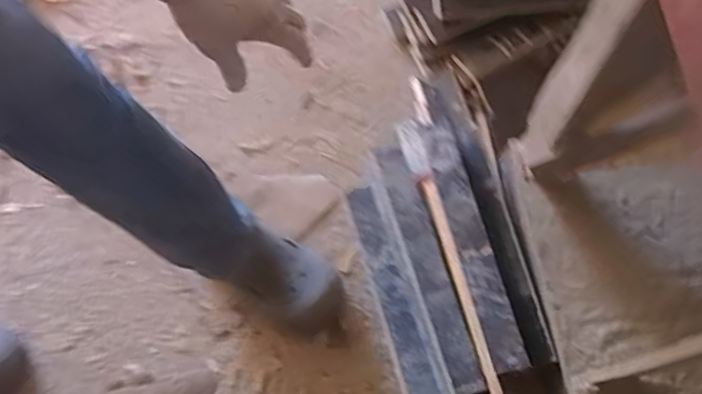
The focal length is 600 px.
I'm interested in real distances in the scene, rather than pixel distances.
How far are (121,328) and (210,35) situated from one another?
1.876 feet

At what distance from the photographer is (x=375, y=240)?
0.914 meters

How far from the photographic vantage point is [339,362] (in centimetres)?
90.1

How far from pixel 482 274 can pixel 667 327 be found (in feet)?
0.824

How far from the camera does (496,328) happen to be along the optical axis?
2.497 feet

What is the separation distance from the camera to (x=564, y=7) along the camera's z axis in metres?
1.017

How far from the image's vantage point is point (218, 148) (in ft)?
3.514

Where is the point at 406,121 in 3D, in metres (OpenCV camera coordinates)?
(0.094, -0.124, 1.015)

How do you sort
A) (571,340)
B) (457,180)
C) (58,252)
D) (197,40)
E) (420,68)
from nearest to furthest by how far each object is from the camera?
1. (197,40)
2. (571,340)
3. (457,180)
4. (58,252)
5. (420,68)

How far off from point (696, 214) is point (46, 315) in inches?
38.83

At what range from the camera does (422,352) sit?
2.752ft

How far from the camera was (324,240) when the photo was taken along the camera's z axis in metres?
0.987

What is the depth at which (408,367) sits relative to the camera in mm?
834

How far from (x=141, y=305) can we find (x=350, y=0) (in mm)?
687

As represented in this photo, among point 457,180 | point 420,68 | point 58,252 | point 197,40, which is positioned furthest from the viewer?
point 420,68

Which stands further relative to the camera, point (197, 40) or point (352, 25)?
point (352, 25)

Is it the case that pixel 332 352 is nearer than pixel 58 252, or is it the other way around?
pixel 332 352

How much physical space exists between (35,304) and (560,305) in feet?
2.634

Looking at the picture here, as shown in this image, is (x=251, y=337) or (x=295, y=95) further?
(x=295, y=95)

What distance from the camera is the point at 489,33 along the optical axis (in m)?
1.069

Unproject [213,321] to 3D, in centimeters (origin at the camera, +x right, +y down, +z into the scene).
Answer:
(-21.3, 19.5, 92.8)

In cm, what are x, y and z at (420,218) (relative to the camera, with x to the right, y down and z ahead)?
(10.3, 3.3, 86.9)

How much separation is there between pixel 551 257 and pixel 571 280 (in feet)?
0.138
